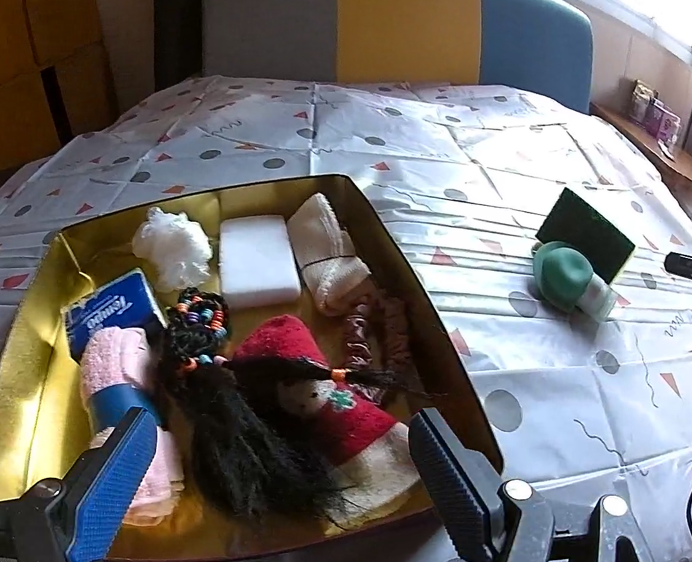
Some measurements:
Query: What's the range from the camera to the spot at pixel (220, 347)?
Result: 24 cm
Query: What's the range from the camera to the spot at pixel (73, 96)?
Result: 88 cm
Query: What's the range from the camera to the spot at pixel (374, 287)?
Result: 26 cm
